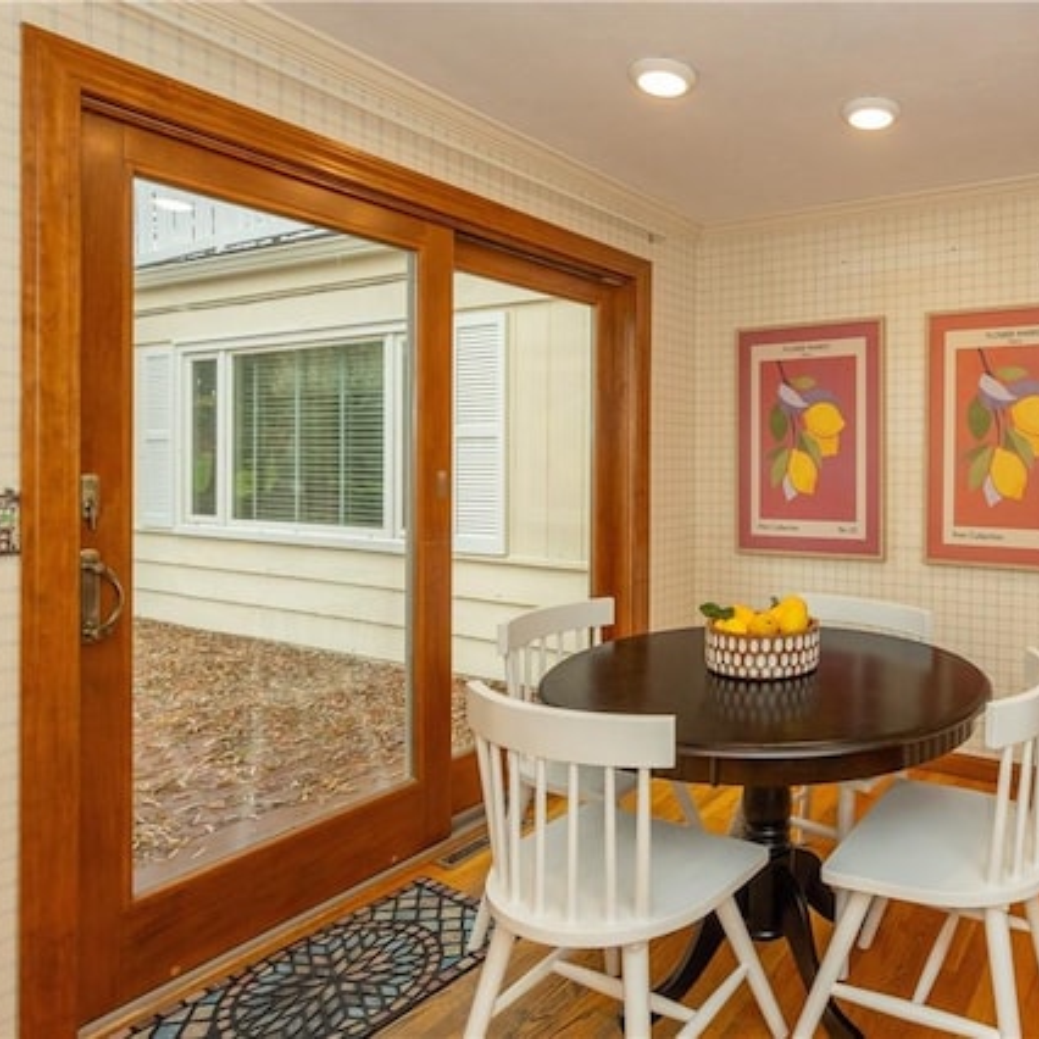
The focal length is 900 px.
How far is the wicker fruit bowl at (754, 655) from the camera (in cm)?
213.9
